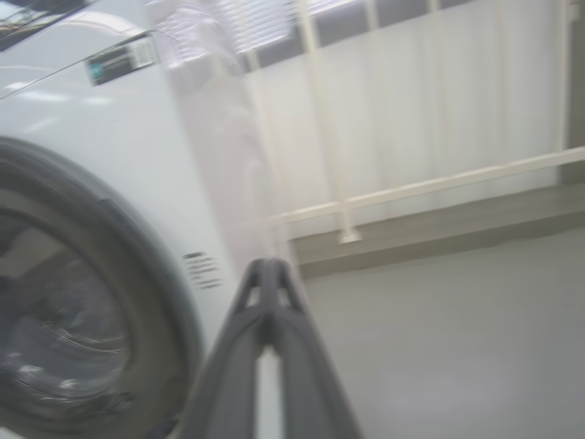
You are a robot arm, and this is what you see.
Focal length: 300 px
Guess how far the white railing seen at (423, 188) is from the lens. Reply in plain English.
It's roughly 41.6 inches from the lens.
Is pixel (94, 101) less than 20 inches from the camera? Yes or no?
Yes.
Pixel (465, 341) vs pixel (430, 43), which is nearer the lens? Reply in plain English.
It looks like pixel (465, 341) is nearer.
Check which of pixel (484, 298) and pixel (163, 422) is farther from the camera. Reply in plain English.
Probably pixel (484, 298).
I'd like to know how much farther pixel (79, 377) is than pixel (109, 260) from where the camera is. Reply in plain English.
Approximately 5.9 inches.
